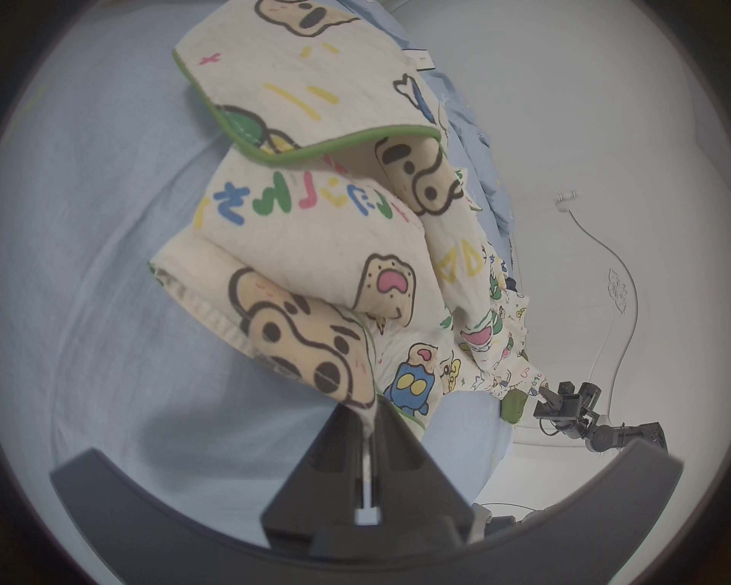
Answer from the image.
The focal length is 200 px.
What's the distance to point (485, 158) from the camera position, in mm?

526 millimetres from the camera.

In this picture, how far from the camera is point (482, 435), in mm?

Looks like 265 millimetres.

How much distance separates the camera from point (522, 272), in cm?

The depth is 91.0 centimetres.

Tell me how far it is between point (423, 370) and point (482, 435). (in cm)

It comes to 29.5 centimetres.

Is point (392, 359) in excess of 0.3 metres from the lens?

No

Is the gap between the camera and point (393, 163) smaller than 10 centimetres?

Yes

